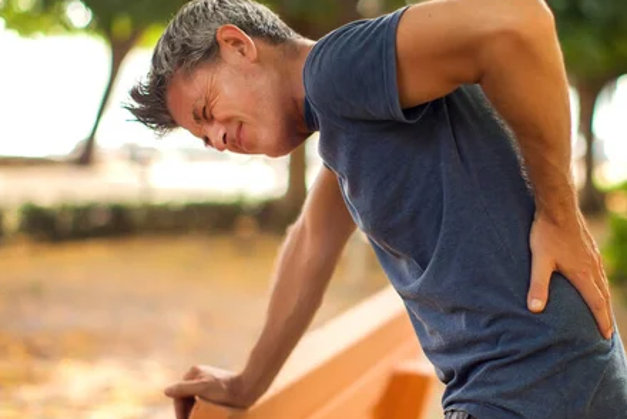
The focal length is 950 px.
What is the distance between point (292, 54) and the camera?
1.59 m

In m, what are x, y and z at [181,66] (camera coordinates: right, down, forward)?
(-0.22, -0.24, 1.58)

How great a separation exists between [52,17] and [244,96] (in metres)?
11.3

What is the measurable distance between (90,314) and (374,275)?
501 centimetres

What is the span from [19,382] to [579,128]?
18659 millimetres

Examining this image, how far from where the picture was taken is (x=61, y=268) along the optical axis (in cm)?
1181

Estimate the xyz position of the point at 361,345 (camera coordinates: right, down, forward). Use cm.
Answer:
(13, 37, 256)

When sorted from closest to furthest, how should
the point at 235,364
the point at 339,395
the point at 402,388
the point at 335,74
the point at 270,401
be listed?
the point at 335,74 < the point at 270,401 < the point at 339,395 < the point at 402,388 < the point at 235,364

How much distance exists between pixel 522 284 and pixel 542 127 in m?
0.24

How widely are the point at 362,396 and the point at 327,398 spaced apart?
14.4 inches

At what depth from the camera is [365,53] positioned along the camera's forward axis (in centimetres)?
134

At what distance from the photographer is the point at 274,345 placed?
1.88 m

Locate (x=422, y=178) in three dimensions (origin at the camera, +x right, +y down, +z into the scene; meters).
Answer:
(0.17, -0.05, 1.46)

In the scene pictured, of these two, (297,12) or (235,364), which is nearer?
(235,364)

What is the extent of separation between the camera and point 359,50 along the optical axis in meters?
1.35

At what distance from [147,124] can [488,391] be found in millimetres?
762

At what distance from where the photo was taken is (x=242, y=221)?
1749 cm

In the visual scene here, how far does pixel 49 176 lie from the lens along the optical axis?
24921mm

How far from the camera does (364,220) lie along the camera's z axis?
1.54 m

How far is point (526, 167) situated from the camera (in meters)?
1.48

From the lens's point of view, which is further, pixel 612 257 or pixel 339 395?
pixel 612 257

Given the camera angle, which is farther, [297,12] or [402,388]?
[297,12]

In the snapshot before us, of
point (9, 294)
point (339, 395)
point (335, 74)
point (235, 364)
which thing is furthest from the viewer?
point (9, 294)
